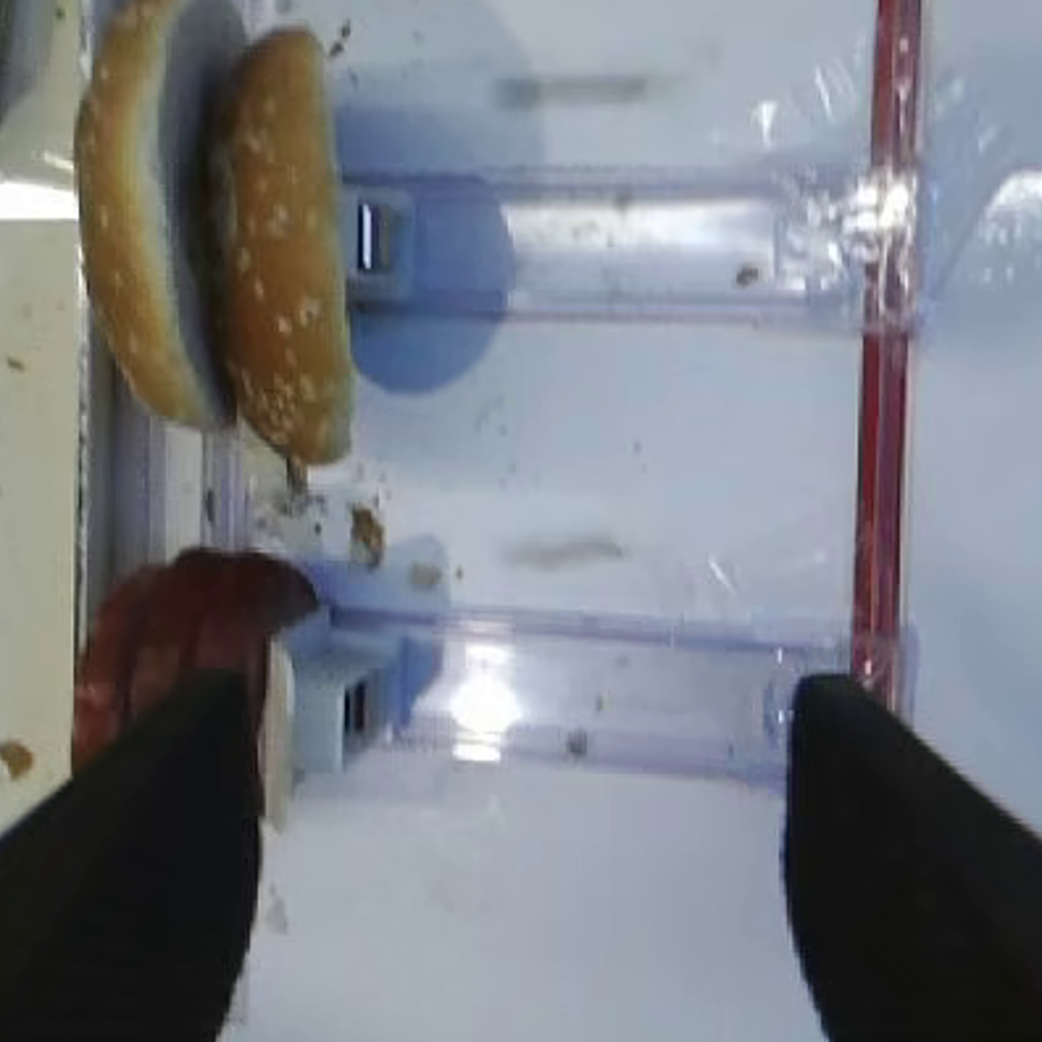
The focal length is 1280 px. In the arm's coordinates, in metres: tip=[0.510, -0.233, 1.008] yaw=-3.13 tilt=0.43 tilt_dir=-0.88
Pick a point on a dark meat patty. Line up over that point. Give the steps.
Dark meat patty: at (174, 619)
Spot straight below the gripper: (742, 519)
Error right in the picture: about -0.117 m
Error up in the picture: about -0.019 m
Picture right, in the arm's axes = (cos(yaw), sin(yaw)) = (cos(-3.13), sin(-3.13)) = (-1.000, -0.012)
Picture up, in the arm's axes = (-sin(yaw), cos(yaw)) = (0.012, -1.000)
Move = error right * picture right + error up * picture up = -0.117 * (-1.000, -0.012) + (-0.019) * (0.012, -1.000) = (0.117, 0.020) m
Target = tip + move = (0.510, -0.233) + (0.117, 0.020) = (0.627, -0.213) m
Length of the move = sqrt(0.117^2 + 0.020^2) = 0.119 m
Lined up already (within 0.02 m)? 0.119 >= 0.02, so no
